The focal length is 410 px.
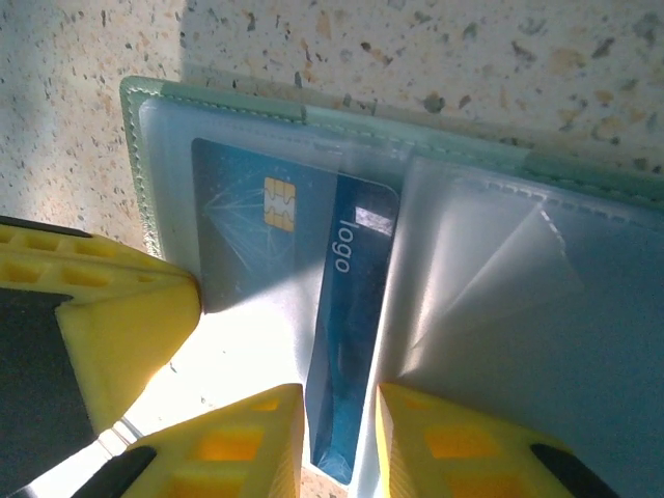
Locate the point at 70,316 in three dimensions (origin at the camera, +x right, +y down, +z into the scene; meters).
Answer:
(-0.053, 0.013, 0.081)

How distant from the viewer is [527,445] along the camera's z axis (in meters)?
0.062

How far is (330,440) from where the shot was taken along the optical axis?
10.6 cm

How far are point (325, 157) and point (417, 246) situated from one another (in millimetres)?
25

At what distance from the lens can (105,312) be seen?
87 millimetres

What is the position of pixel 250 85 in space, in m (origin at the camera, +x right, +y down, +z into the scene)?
(-0.019, -0.039, 0.094)

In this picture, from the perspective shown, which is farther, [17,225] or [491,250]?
[17,225]

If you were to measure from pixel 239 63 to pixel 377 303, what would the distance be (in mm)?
63

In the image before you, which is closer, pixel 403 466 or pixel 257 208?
pixel 403 466

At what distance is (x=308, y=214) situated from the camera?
85mm

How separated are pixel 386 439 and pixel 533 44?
0.234 feet

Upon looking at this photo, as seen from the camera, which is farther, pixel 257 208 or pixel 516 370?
pixel 257 208

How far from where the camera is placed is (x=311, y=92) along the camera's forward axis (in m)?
0.085

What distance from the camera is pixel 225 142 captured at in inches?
3.59

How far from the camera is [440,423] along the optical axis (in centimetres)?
7.0

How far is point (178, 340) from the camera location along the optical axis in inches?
4.32

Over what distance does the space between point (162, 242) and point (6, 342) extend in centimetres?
4.8

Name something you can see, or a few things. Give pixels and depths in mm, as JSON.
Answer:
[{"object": "blue credit card", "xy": [353, 343], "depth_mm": 90}]
